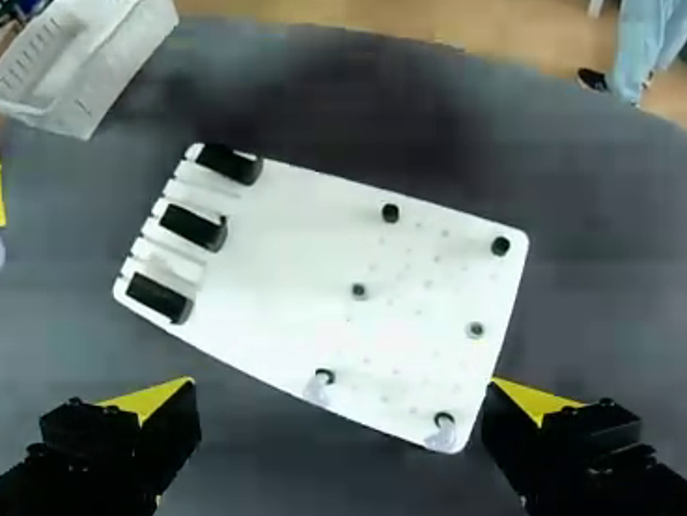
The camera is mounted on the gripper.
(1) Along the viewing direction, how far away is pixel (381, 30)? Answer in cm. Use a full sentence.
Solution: Pixel (381, 30) sits 138.3 centimeters from the camera.
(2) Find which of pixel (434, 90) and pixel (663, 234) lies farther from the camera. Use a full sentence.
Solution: Given pixel (434, 90) and pixel (663, 234), the farther one from the lens is pixel (434, 90).
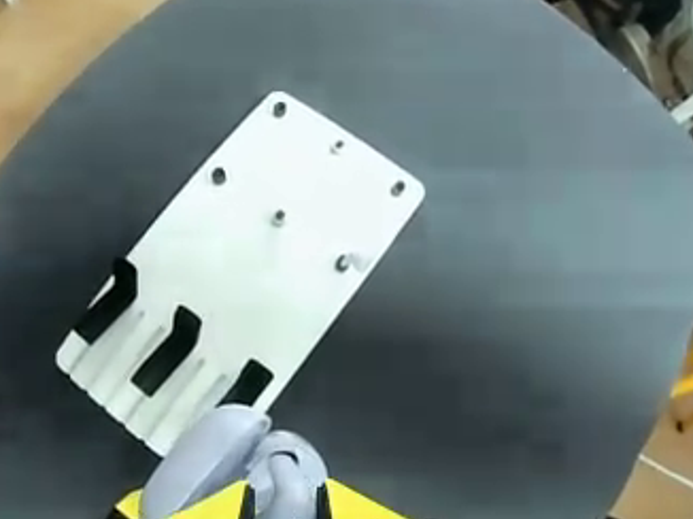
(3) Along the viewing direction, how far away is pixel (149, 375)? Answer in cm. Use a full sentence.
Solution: Pixel (149, 375) sits 28.4 centimeters from the camera.
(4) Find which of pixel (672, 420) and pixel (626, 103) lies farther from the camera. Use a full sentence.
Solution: Given pixel (672, 420) and pixel (626, 103), the farther one from the lens is pixel (672, 420).
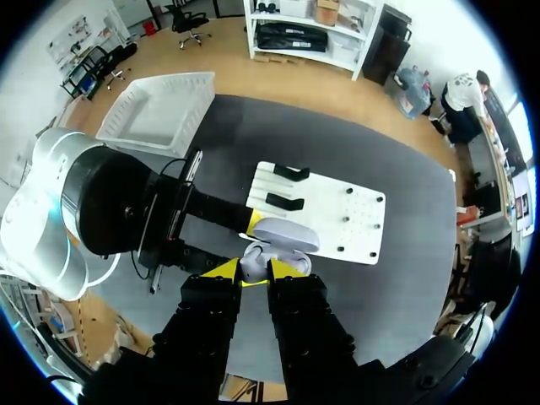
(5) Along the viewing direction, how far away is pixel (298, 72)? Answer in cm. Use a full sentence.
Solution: Pixel (298, 72) sits 144.2 centimeters from the camera.
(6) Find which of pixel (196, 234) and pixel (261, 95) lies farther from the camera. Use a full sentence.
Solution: Given pixel (196, 234) and pixel (261, 95), the farther one from the lens is pixel (261, 95).
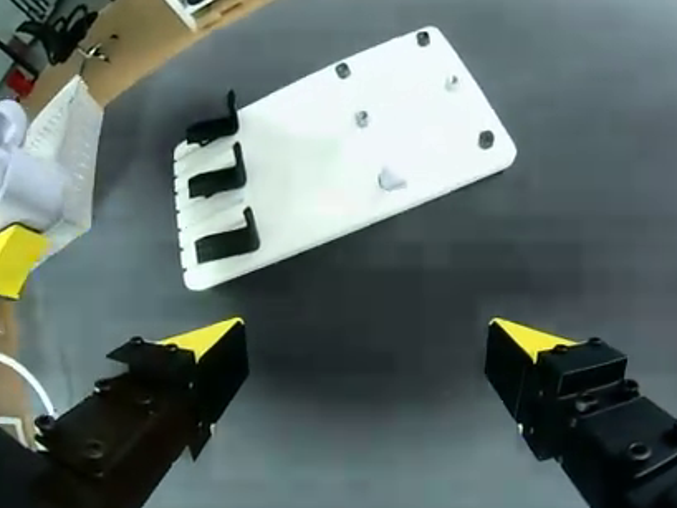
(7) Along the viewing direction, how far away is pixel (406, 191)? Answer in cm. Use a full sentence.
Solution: Pixel (406, 191) sits 25.1 centimeters from the camera.
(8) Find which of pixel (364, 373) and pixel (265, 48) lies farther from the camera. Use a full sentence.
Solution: Given pixel (364, 373) and pixel (265, 48), the farther one from the lens is pixel (265, 48).
